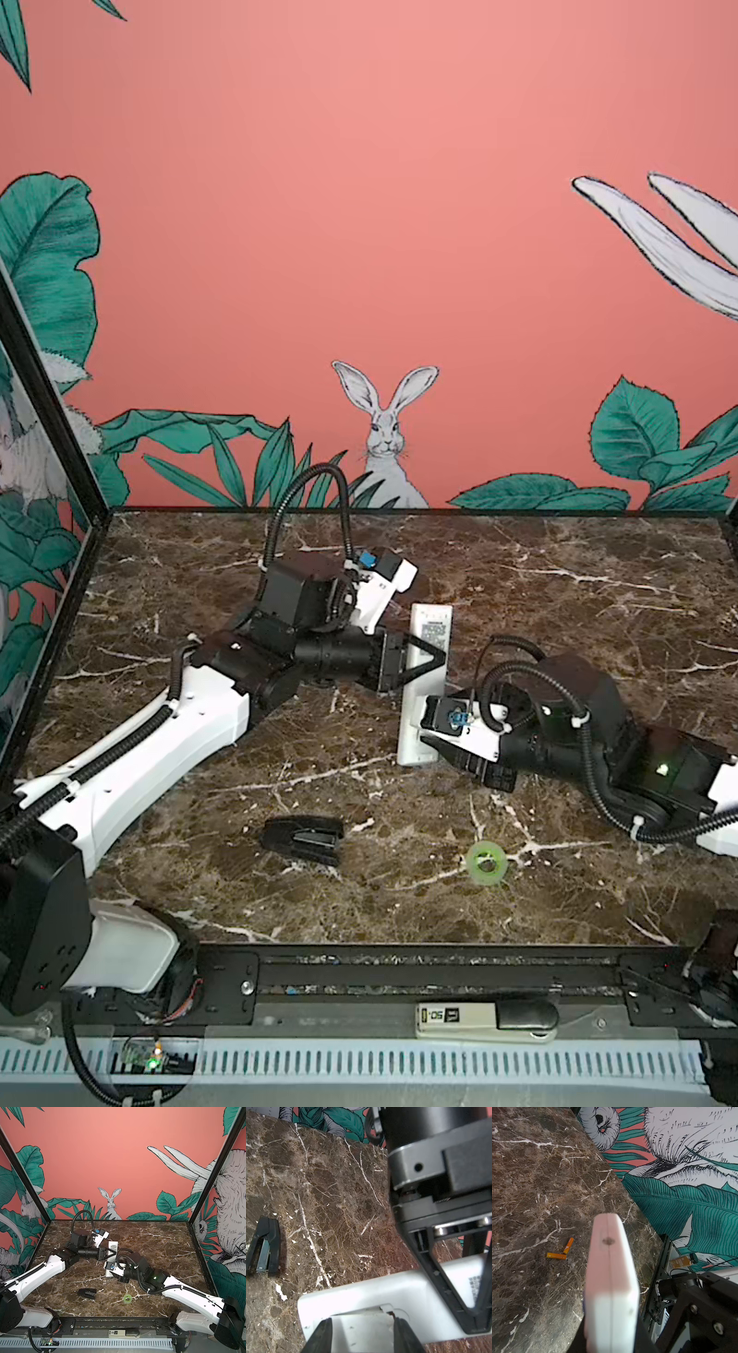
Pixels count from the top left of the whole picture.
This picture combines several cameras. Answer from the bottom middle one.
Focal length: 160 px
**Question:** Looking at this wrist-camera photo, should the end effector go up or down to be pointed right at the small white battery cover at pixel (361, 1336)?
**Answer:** Down

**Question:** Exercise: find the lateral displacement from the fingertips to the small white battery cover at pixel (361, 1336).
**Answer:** Right: 0.2 cm

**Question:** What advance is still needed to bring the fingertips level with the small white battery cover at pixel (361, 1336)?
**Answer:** Around 1.2 cm

